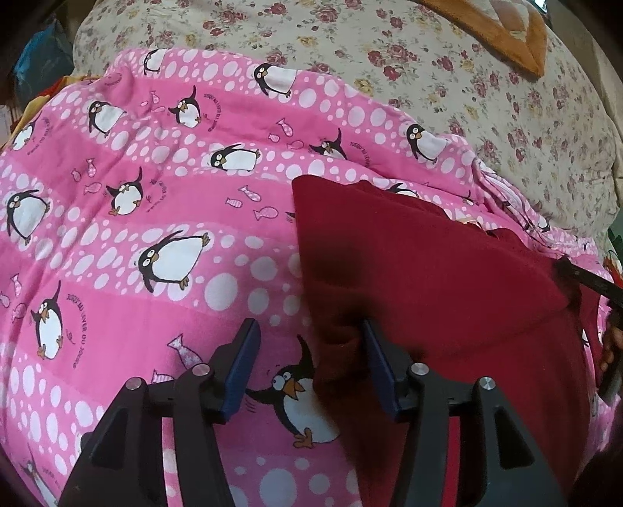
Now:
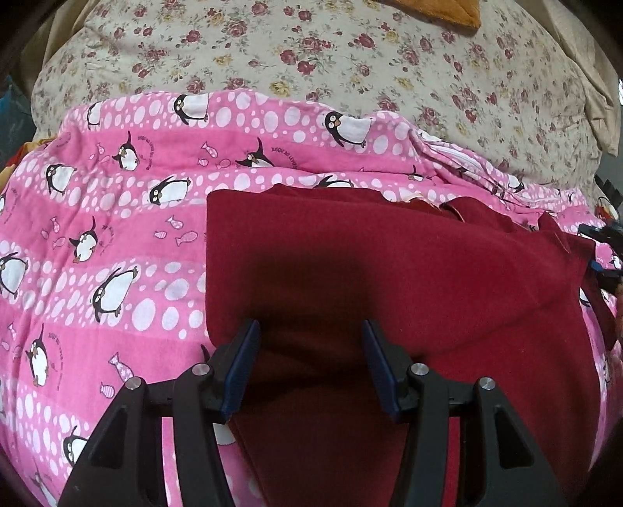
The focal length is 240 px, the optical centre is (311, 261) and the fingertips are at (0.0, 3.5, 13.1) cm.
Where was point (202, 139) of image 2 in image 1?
[280, 114]
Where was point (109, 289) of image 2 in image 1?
[167, 254]
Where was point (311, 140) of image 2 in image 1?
[389, 145]
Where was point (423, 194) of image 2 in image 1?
[474, 219]
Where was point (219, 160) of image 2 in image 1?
[292, 139]
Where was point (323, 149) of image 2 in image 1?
[398, 156]
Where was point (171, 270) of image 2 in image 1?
[253, 246]
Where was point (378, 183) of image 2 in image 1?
[438, 200]
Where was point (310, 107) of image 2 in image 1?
[396, 114]
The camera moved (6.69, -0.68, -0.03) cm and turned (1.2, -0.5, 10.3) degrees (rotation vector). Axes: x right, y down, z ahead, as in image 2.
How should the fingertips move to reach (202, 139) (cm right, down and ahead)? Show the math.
In image 1: (280, 114)
Lens distortion: too large to triangulate
Estimated depth ≈ 23.4 cm
Right of the camera ≈ -12.8 cm
Down from the camera ≈ -14.4 cm
Offset = (right, down, depth) − fingertips = (-12.8, -14.4, 23.4) − (0.0, 3.5, 13.1) = (-12.8, -17.9, 10.3) cm
Between the fingers? no
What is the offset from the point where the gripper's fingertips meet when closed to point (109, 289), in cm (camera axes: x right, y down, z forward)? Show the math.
In image 1: (167, 254)
Lens distortion: too large to triangulate
Estimated depth ≈ 14.0 cm
Right of the camera ≈ -16.1 cm
Down from the camera ≈ 2.2 cm
Offset = (right, down, depth) − fingertips = (-16.1, 2.2, 14.0) − (0.0, 3.5, 13.1) = (-16.1, -1.3, 0.9) cm
Between the fingers? no
